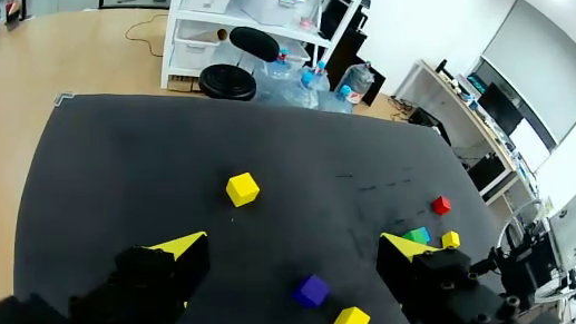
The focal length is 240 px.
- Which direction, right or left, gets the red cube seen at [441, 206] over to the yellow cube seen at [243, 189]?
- left
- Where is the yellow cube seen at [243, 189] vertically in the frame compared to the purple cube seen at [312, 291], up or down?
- up
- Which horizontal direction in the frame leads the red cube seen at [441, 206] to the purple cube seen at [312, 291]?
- left
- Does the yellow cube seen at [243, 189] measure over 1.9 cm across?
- yes
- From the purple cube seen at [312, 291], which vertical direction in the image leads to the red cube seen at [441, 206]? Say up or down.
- up
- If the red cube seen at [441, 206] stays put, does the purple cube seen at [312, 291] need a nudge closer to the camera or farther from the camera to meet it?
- farther
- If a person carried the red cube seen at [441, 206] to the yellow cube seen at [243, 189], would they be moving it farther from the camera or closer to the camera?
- closer
